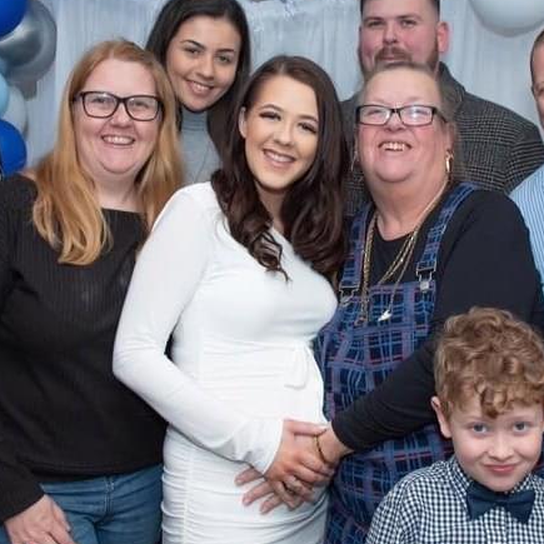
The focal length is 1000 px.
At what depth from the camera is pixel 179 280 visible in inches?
73.9

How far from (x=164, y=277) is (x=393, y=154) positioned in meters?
0.50

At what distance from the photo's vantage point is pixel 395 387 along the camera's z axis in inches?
70.6

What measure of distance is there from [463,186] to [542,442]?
0.52m

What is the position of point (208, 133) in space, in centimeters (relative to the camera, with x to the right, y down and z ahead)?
(-18, -39, 282)

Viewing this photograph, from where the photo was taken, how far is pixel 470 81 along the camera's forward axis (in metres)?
3.88

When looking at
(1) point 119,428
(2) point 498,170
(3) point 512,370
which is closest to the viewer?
(3) point 512,370

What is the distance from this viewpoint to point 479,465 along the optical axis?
1.64 meters

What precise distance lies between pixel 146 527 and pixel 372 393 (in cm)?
56

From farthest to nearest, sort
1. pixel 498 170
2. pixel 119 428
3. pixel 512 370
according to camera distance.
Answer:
pixel 498 170 → pixel 119 428 → pixel 512 370

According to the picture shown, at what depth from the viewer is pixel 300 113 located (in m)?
2.00

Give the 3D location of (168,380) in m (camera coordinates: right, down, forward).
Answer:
(-0.19, 0.20, 1.84)

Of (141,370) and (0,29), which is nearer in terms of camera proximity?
(141,370)

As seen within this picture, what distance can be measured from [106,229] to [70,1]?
7.05 ft

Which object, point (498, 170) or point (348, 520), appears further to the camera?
point (498, 170)

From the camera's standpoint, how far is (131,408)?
198cm

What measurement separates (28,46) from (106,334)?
5.45 feet

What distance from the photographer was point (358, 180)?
103 inches

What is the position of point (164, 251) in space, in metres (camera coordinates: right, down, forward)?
(-0.20, -0.04, 1.88)

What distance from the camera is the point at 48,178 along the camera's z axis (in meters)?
1.98

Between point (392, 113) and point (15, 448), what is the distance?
98cm

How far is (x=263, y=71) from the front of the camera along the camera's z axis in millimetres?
2058

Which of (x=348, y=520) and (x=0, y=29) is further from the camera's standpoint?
(x=0, y=29)
